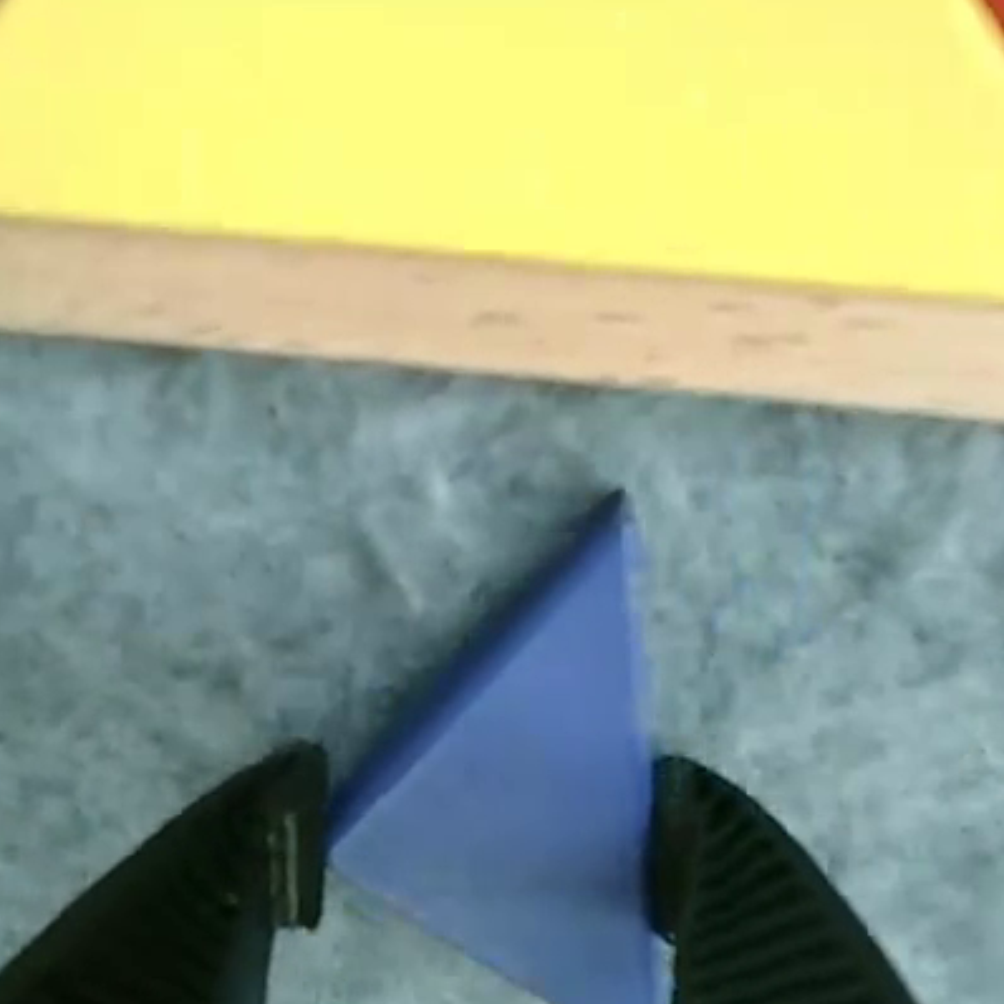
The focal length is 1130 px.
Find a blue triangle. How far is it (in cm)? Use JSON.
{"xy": [493, 818], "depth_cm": 11.3}
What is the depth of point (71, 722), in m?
0.122
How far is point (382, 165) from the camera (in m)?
0.081
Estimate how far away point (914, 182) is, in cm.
7.8
